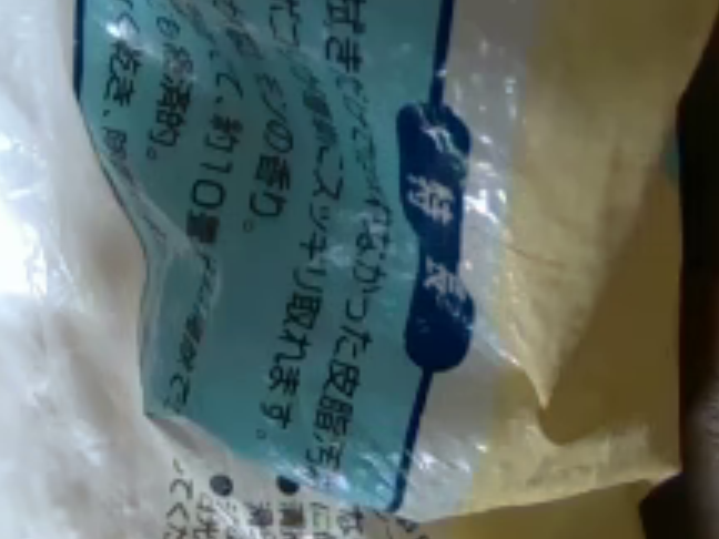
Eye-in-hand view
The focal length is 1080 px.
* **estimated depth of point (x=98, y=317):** 0.10m
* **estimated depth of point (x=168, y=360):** 0.09m
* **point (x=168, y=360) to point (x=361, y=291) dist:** 0.02m
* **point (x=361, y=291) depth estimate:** 0.08m
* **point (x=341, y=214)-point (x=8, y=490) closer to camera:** point (x=341, y=214)
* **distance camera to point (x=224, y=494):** 0.10m
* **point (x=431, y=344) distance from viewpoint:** 0.08m
